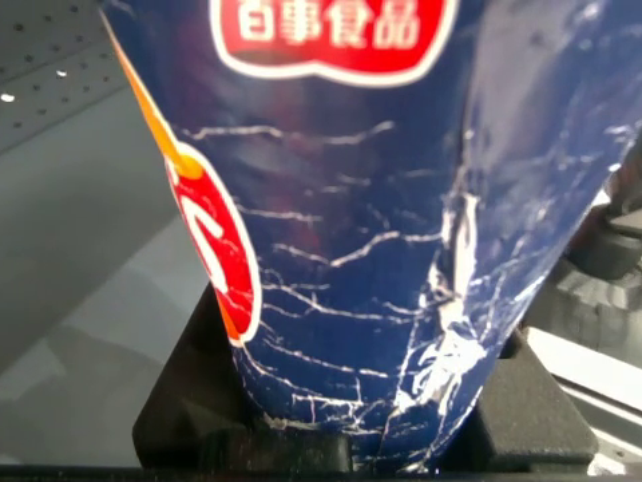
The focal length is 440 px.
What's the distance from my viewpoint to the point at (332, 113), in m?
0.040 meters or so.
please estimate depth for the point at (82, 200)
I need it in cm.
Around 34.8 centimeters.
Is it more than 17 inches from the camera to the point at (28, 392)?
no
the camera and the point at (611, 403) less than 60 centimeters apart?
yes
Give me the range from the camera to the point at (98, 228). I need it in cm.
It's 33.6 centimeters away.
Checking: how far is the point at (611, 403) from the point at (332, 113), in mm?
Estimated: 494 millimeters.
